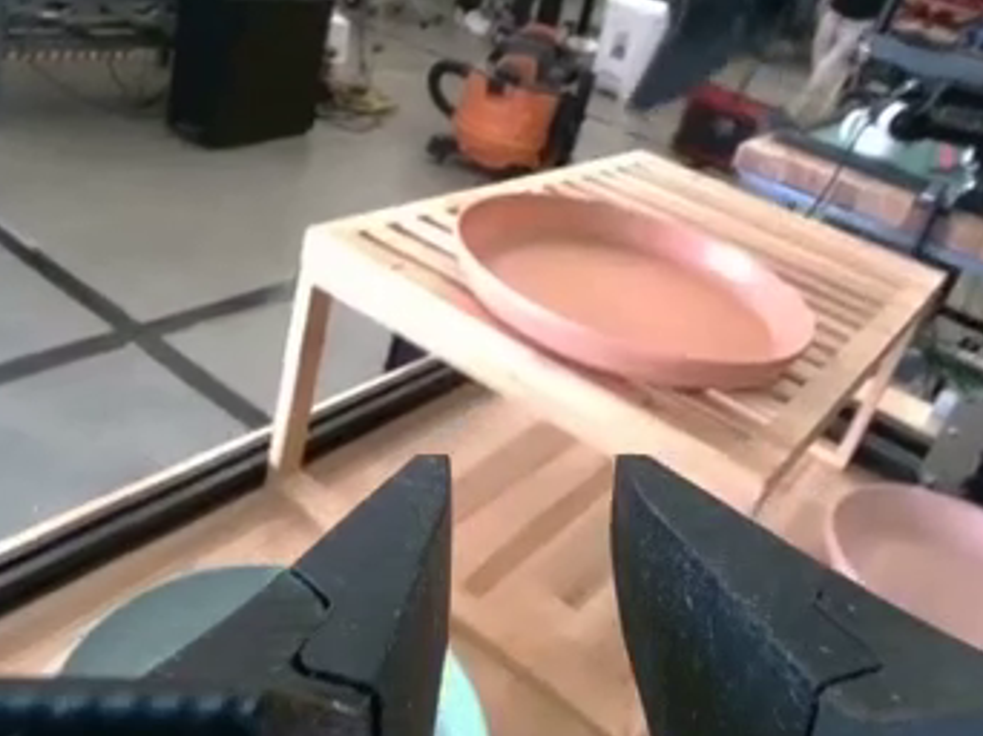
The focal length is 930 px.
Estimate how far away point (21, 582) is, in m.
0.434
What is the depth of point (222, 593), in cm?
45.3
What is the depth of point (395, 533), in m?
0.082
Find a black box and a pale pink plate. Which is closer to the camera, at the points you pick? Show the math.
Black box: pixel (251, 24), depth ~ 336.5 cm
Pale pink plate: pixel (628, 288), depth ~ 49.6 cm
Depths: 49.6 < 336.5
Closer to the camera: pale pink plate
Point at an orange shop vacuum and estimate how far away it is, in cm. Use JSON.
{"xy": [518, 113], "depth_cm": 358.7}
